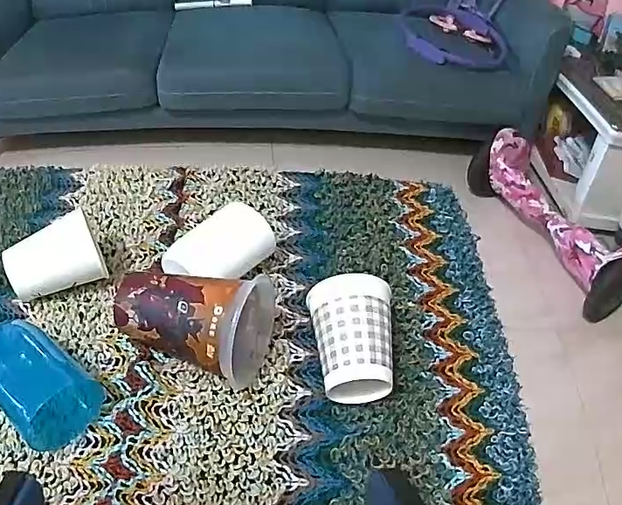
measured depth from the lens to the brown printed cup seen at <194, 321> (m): 0.377
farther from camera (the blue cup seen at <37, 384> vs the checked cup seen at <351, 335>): checked cup
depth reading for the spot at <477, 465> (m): 0.390
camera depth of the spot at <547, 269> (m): 1.534
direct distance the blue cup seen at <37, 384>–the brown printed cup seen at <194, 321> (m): 0.121
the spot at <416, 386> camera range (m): 0.436
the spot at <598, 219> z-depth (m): 1.610
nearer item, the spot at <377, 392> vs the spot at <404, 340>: spot at <377, 392>
